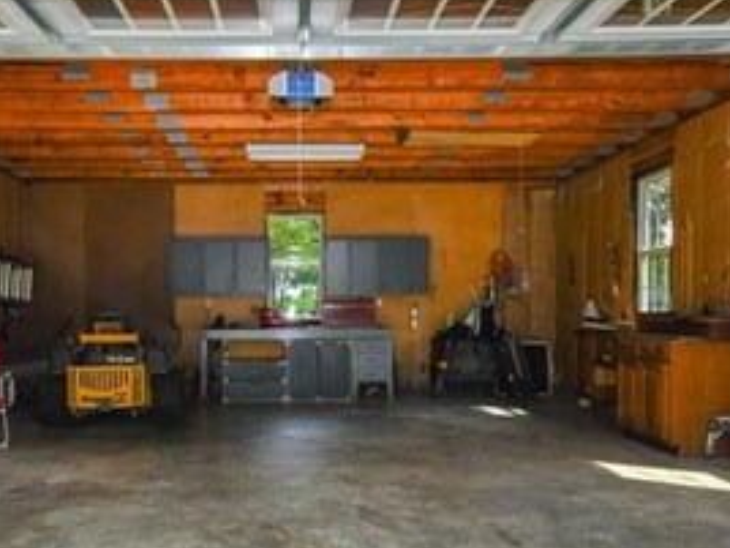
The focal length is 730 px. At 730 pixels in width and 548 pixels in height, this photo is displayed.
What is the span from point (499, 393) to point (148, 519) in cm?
691

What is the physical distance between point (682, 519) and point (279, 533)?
7.33ft

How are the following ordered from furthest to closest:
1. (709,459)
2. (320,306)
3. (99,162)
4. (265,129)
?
1. (320,306)
2. (99,162)
3. (265,129)
4. (709,459)

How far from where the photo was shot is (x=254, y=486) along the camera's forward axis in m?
4.70

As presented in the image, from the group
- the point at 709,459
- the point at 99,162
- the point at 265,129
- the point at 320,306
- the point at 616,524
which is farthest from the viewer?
the point at 320,306

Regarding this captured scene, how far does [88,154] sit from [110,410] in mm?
3064

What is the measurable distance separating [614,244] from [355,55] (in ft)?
17.3

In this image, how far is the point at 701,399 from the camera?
6.09 m

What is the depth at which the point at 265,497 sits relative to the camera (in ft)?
14.5

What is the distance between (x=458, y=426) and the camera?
24.1 ft

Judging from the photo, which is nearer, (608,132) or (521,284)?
(608,132)

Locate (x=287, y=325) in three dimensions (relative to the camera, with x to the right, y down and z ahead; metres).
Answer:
(-1.12, 0.74, 10.03)

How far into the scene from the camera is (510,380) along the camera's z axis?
10.1m

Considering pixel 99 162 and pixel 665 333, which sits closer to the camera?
pixel 665 333

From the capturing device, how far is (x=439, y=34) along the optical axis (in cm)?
480

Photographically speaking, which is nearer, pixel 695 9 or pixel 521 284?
pixel 695 9

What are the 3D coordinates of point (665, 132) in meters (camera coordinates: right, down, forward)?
(3.01, -1.41, 7.88)

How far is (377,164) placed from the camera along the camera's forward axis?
934 centimetres

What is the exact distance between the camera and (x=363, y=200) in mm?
10689

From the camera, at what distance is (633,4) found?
4742 mm

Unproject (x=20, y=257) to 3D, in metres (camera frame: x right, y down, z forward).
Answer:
(-4.73, -0.21, 9.54)

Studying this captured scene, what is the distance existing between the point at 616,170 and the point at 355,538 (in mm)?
6707

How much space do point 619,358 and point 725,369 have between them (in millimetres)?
1212
